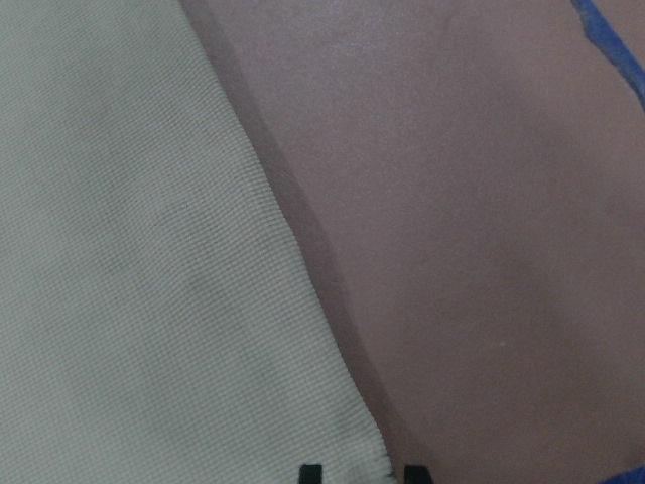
Input: Roughly how far is the shirt at pixel x=150, y=303 from the point at x=177, y=422 in the actual scene?
Output: Going straight from the shirt at pixel x=150, y=303 to the point at x=177, y=422 covers 47 mm.
Input: Roughly how far is the point at x=181, y=335 from the point at x=598, y=270 in the actual scene?
Output: Going straight from the point at x=181, y=335 to the point at x=598, y=270 covers 152 mm.
Input: Roughly how far is the point at x=378, y=122 from the point at x=430, y=247 in the actual scene?
Output: Going straight from the point at x=378, y=122 to the point at x=430, y=247 covers 54 mm.
